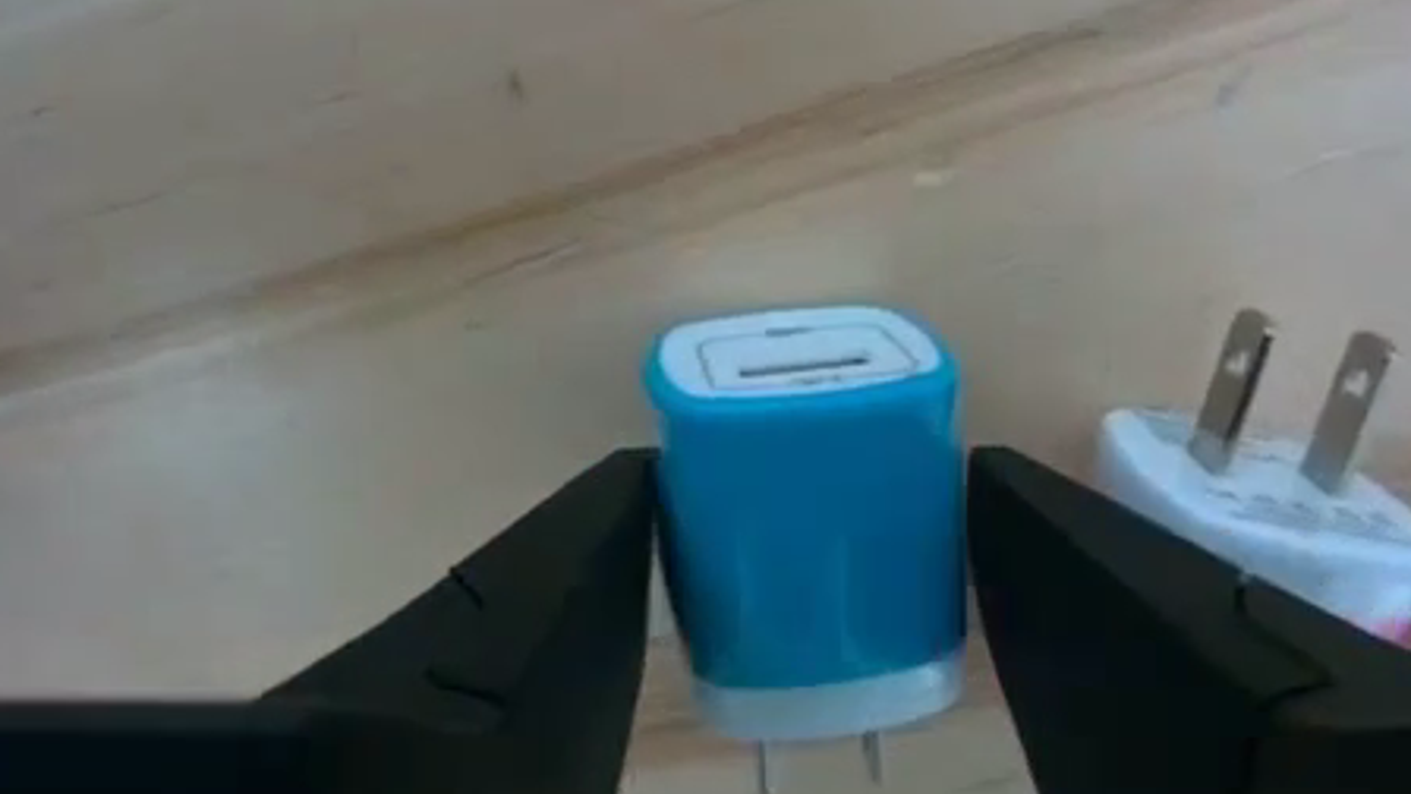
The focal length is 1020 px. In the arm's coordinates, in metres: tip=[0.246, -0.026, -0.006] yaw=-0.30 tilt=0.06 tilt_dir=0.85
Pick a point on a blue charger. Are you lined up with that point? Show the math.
Blue charger: at (807, 489)
Where the gripper would land: (818, 484)
Gap right in the image ≈ -0.004 m
Gap up in the image ≈ 0.008 m
Image right, in the arm's axes = (cos(yaw), sin(yaw)) = (cos(-0.30), sin(-0.30)) = (0.955, -0.296)
Image up, in the arm's axes = (-sin(yaw), cos(yaw)) = (0.296, 0.955)
Move = gap right · image right + gap up · image up = -0.004 · (0.955, -0.296) + 0.008 · (0.296, 0.955) = (-0.001, 0.009) m
Goal = tip + move = (0.246, -0.026) + (-0.001, 0.009) = (0.245, -0.017) m
Length of the move = √((-0.001)² + 0.009²) = 0.009 m
Lined up (within 0.02 m)? 0.009 < 0.02, so yes
